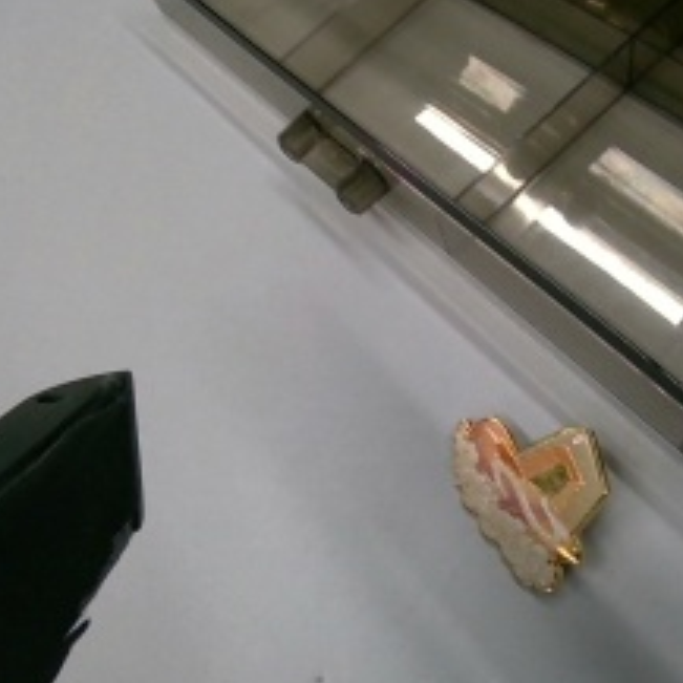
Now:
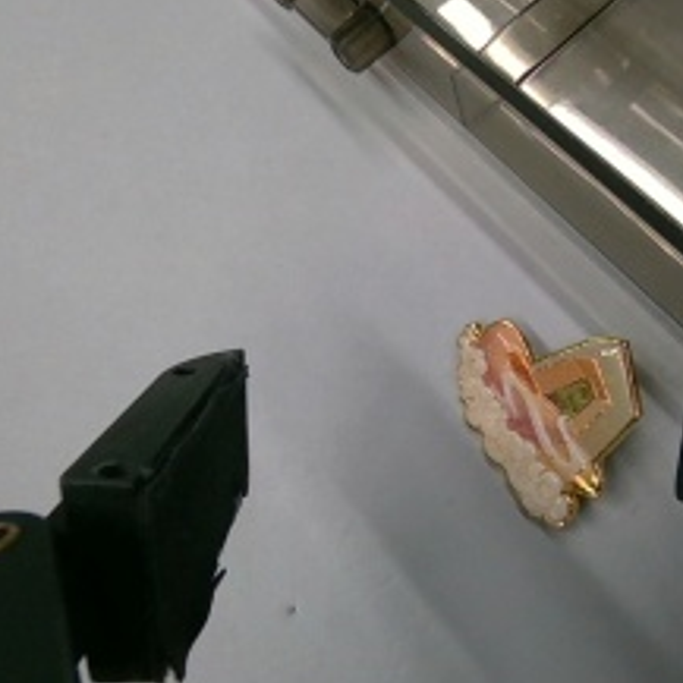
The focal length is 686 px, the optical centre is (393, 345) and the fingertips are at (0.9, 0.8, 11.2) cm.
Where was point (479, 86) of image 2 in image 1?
[457, 225]
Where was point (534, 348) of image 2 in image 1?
[518, 439]
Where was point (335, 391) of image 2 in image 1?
[347, 483]
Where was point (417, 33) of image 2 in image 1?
[404, 183]
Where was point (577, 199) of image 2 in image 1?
[545, 315]
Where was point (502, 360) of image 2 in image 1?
[491, 451]
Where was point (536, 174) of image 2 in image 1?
[511, 295]
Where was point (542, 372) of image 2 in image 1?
[526, 460]
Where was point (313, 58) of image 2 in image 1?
[320, 201]
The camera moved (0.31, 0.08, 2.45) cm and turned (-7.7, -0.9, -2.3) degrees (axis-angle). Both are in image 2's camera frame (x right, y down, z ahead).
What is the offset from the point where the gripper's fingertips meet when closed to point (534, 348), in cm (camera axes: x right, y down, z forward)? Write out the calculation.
Same point in image 1: (518, 439)
Lens distortion: small
Corrected for the turn = (518, 439) rotated by (7.7, 0.9, 2.3) degrees = (526, 351)
Parallax in x = 526 - 534 = -8 px, too small to triangulate
Depth ≈ 12.8 cm
Right of the camera = (x - centre x) * depth / focal length = (534 - 393) * 12.8 / 686 = 2.6 cm
Down from the camera = (y - centre y) * depth / focal length = (348 - 345) * 12.8 / 686 = 0.1 cm
Offset = (right, down, depth) - fingertips = (2.6, 0.1, 12.8) - (0.9, 0.8, 11.2) = (1.7, -0.7, 1.6) cm
Would closing now pinch that exact spot? no
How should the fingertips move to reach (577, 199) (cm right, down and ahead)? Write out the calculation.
Same point in image 1: (545, 315)
Lens distortion: small
Corrected for the turn = (545, 315) rotated by (7.7, 0.9, 2.3) degrees = (562, 228)
Parallax in y = 228 - 199 = 29 px
Pixels from centre = 228 - 345 = -117 px
Depth = (focal length * move down - pixels from centre * move ahead) / parallax = (686 * 0.08 - (-117) * 2.45) / 29 = (54.88 - (-286.65)) / 29 = 341.53 / 29 = 11.8 cm
Right of the camera = (x - centre x) * depth / focal length = (577 - 393) * 11.8 / 686 = 3.2 cm
Down from the camera = (y - centre y) * depth / focal length = (199 - 345) * 11.8 / 686 = -2.5 cm
Offset = (right, down, depth) - fingertips = (3.2, -2.5, 11.8) - (0.9, 0.8, 11.2) = (2.3, -3.3, 0.6) cm
Would closing now pinch that exact spot? no
